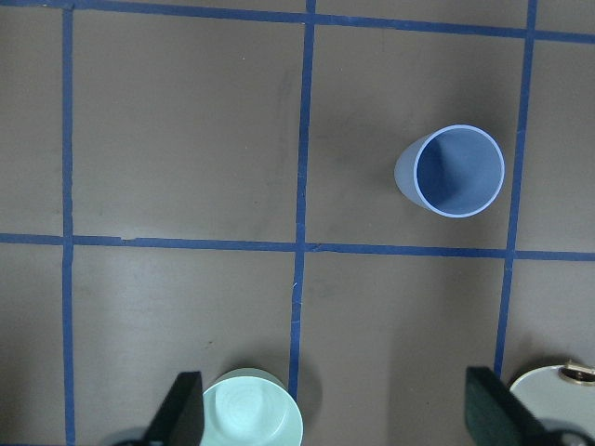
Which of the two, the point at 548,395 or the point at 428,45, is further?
the point at 548,395

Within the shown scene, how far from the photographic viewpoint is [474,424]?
138 millimetres

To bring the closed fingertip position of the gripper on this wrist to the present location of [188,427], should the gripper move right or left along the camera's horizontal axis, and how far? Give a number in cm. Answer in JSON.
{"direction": "left", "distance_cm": 4.4}

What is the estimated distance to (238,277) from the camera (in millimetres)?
469

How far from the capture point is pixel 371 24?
0.445 metres

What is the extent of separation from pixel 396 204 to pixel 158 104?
0.889 ft

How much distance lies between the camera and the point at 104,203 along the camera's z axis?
0.451 metres

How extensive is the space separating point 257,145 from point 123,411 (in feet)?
1.079

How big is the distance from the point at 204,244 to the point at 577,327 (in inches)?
17.20

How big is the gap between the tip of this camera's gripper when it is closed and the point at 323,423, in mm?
377

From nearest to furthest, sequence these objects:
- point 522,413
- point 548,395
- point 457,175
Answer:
1. point 522,413
2. point 457,175
3. point 548,395

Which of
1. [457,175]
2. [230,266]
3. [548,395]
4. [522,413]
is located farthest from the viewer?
[548,395]

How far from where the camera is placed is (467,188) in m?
0.414

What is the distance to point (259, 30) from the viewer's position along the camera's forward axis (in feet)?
1.443

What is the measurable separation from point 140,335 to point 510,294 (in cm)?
41.5

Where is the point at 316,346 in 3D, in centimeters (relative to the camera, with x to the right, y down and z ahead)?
(1.9, 13.8, 48.4)

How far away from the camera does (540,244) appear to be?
485 mm

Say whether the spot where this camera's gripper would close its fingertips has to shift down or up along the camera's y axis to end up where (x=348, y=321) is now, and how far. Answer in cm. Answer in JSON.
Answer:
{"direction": "down", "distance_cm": 5.2}

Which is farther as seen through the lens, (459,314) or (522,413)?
(459,314)

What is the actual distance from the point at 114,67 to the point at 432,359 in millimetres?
464

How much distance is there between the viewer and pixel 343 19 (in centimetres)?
44.3

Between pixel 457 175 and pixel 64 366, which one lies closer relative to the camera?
pixel 457 175

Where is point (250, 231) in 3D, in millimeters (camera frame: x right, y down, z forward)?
(-52, 9, 464)

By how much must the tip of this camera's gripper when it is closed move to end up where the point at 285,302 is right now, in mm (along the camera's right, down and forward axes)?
(-27, 30, 316)

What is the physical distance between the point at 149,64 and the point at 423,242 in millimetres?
344

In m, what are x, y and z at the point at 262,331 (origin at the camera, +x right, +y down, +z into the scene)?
(-0.041, 0.120, 0.478)

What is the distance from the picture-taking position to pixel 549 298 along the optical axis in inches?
19.43
